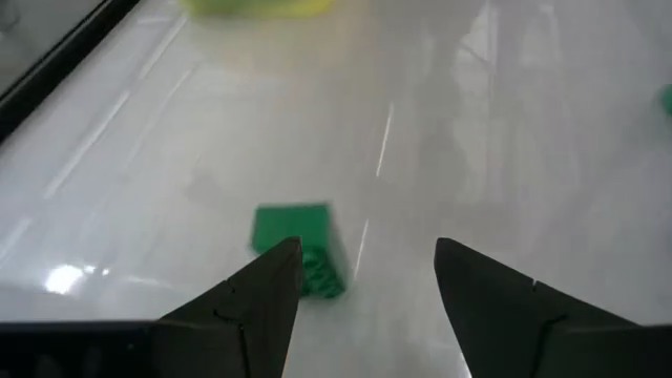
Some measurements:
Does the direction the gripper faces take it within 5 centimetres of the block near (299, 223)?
yes
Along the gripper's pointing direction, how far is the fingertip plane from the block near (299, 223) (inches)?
1 inch
